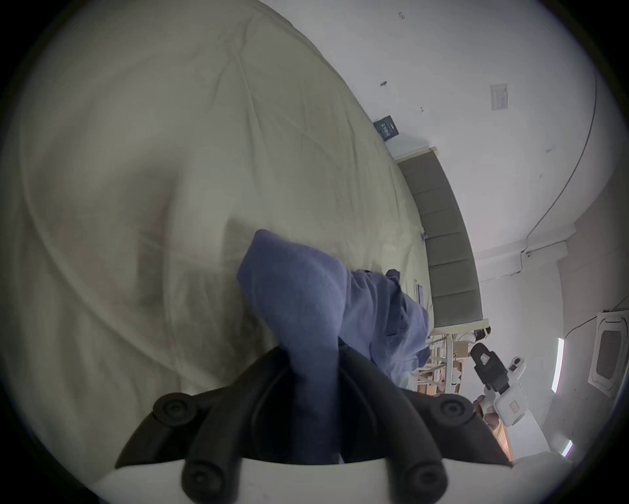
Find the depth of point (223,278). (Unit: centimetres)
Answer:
8.9
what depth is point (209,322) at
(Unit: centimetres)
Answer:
7.8
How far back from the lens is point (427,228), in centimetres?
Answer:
95.2
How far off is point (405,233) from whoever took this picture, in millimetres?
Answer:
613
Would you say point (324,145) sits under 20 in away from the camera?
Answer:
yes
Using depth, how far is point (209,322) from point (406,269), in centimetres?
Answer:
55.6
